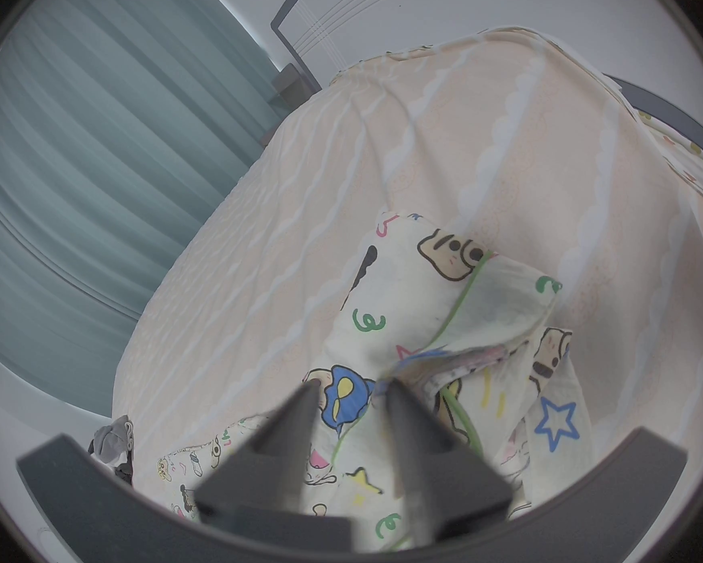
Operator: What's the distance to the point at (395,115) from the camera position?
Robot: 160 millimetres or so.
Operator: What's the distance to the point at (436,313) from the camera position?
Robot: 111 millimetres or so.
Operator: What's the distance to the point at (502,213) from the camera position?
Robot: 108 millimetres or so.
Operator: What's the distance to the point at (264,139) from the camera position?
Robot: 974 millimetres or so.
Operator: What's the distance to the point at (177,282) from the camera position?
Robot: 577 millimetres or so.
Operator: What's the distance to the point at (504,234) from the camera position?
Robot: 108 millimetres or so.
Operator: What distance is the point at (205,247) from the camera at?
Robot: Approximately 559 millimetres.
